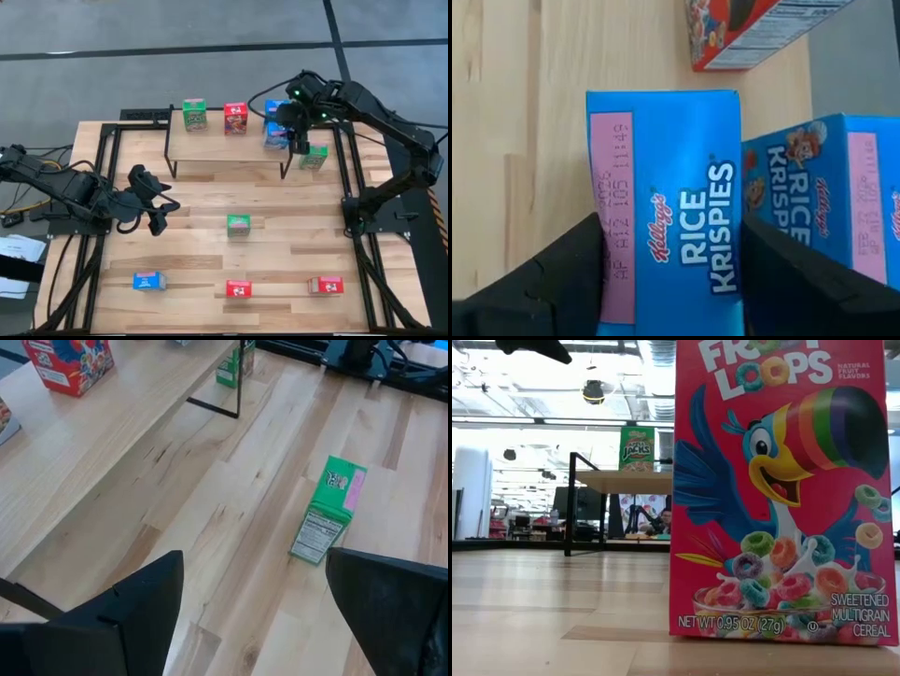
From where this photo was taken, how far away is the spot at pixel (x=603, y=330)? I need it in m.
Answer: 0.092
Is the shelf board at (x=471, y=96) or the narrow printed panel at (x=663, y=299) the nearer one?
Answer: narrow printed panel
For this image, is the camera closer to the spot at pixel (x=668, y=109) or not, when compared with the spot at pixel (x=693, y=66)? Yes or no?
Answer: Yes
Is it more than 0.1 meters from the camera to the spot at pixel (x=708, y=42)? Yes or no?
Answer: Yes
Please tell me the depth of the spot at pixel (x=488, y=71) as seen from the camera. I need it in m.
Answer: 0.341
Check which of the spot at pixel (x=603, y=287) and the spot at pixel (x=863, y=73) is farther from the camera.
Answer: spot at pixel (x=863, y=73)
